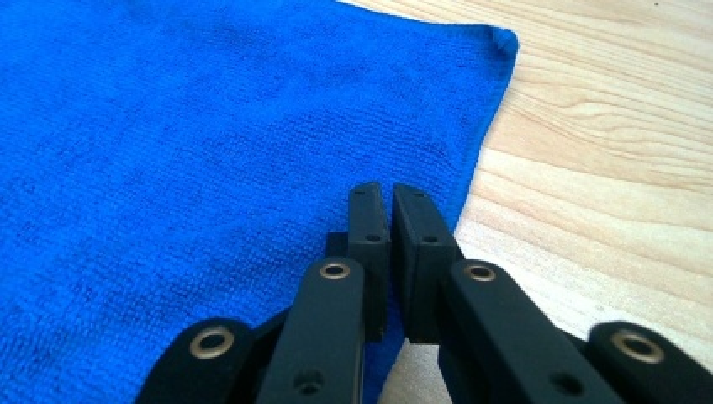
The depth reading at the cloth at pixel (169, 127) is five inches.
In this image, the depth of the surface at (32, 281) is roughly four inches.
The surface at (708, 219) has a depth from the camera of five inches.
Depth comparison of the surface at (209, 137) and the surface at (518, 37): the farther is the surface at (518, 37).
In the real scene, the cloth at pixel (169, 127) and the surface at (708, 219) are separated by seven inches, point to point.
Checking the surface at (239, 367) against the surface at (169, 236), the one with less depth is the surface at (239, 367).
